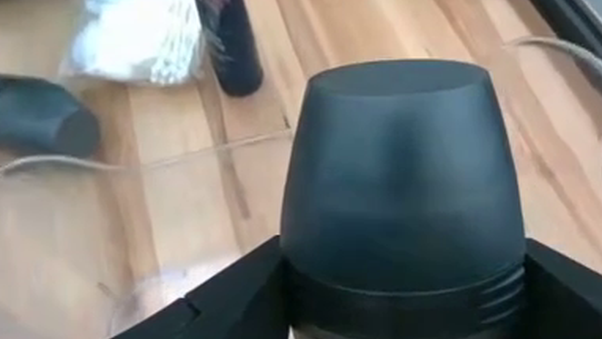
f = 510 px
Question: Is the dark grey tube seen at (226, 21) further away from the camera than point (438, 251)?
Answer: yes

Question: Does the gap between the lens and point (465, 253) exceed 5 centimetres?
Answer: yes

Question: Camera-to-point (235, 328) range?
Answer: 6.9 centimetres

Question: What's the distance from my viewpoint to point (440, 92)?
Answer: 8.1 centimetres

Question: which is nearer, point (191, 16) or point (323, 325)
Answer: point (323, 325)

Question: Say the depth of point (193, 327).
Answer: 6.7 centimetres

